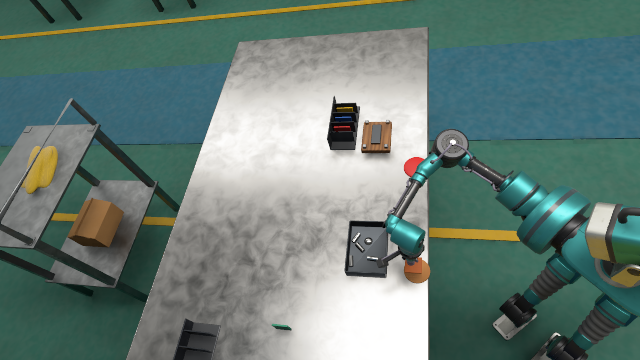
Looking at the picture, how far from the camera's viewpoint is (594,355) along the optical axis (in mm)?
1752

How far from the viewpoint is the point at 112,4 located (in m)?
4.267

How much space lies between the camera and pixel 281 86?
71.65 inches

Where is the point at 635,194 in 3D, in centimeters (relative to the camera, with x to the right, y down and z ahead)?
(164.5, 7.6, 208.6)

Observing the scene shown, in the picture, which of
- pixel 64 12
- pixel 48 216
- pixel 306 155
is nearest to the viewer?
pixel 306 155

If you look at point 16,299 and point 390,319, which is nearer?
point 390,319

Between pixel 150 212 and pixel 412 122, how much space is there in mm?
1914

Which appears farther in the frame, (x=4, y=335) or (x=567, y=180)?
(x=4, y=335)

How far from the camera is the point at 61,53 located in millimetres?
3955

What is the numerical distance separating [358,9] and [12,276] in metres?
3.213

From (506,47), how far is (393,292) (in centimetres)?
228.4

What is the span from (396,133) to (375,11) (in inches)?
84.53

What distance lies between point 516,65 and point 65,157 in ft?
8.937

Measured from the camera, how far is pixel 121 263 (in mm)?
2128

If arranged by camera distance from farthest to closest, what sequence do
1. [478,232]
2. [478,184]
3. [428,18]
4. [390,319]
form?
[428,18] → [478,184] → [478,232] → [390,319]

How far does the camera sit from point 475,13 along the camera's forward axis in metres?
3.055

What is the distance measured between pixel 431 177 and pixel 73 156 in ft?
6.192

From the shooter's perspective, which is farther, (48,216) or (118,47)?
(118,47)

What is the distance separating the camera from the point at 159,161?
2.905 meters

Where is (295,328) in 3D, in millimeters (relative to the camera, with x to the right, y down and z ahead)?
(-76, 458, 1233)

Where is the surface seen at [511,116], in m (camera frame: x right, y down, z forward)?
(1.189, -0.394, 2.483)

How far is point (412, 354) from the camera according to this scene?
3.704 ft

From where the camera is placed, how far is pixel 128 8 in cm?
415.4
